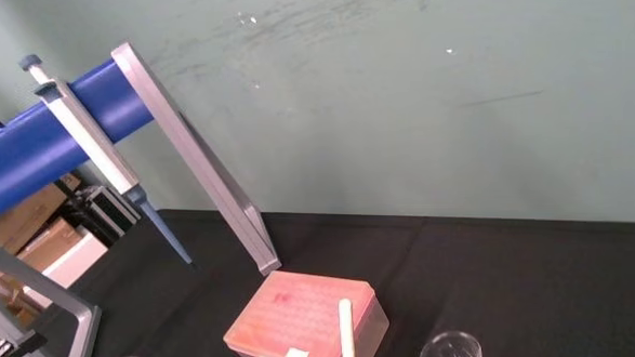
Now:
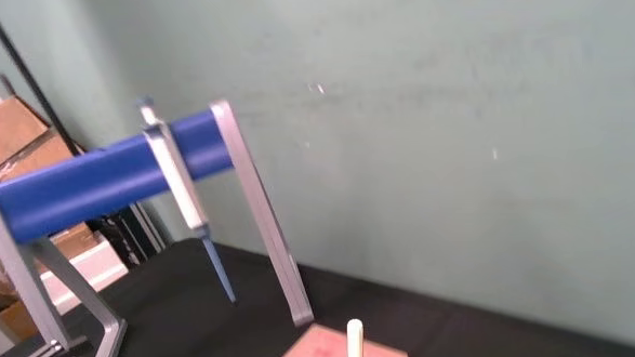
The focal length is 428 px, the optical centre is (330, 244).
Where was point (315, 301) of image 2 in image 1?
[280, 247]
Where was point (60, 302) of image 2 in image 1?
hidden
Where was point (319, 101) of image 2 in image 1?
[256, 34]
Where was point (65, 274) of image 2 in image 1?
[14, 270]
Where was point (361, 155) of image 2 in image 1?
[313, 85]
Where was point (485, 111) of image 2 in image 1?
[429, 4]
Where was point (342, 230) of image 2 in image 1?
[313, 172]
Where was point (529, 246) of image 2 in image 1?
[504, 146]
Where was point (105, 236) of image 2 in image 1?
[88, 229]
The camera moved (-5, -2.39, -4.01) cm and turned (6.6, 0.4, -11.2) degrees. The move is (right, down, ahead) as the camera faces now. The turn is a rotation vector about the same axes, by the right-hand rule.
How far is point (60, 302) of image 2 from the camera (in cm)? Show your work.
Same point in image 1: hidden, so can't triangulate
Estimated depth ≈ 157.4 cm
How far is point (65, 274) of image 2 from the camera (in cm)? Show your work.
Same point in image 1: (14, 270)
Lens distortion: small
With the camera's turn undone = (14, 270) rotated by (-6.6, -0.4, 11.2) degrees = (4, 257)
Shift in x = 4 - 65 = -61 px
Pixels from centre = 4 - 330 = -326 px
Depth = (focal length × move right - pixels from centre × move ahead) / shift = (428 × (-5) - (-326) × (-4.01)) / (-61) = (-2140 - 1307.26) / (-61) = -3447.26 / (-61) = 56.5 cm
